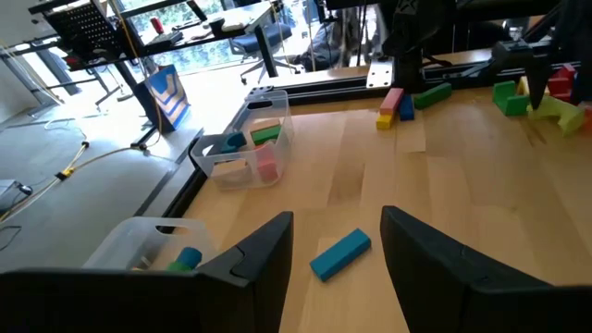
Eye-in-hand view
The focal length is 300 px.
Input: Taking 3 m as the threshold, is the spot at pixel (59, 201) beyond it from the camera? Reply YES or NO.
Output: NO
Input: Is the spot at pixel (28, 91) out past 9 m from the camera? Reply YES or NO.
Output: NO
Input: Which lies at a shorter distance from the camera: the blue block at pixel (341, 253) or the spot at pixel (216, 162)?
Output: the blue block at pixel (341, 253)
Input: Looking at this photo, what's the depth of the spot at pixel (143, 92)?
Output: ~2.61 m
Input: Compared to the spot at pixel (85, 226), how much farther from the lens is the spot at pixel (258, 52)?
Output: ~0.66 m
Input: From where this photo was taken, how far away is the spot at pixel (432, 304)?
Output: ~0.07 m
